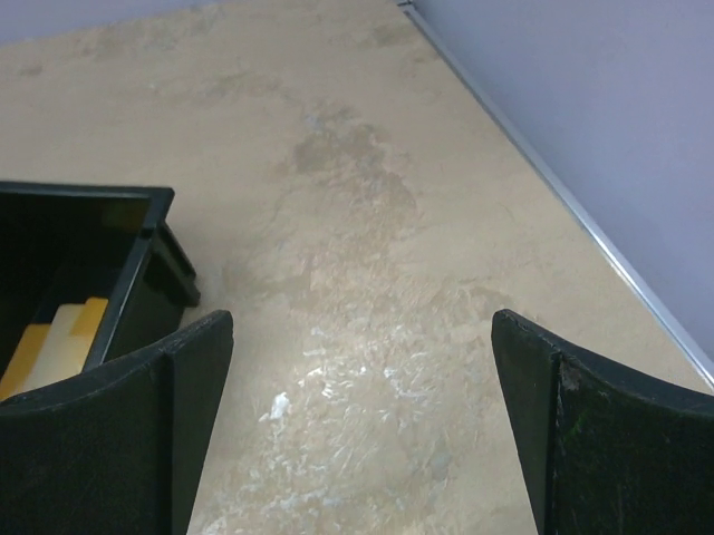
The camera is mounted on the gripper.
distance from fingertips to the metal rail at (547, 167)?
roughly 0.295 m
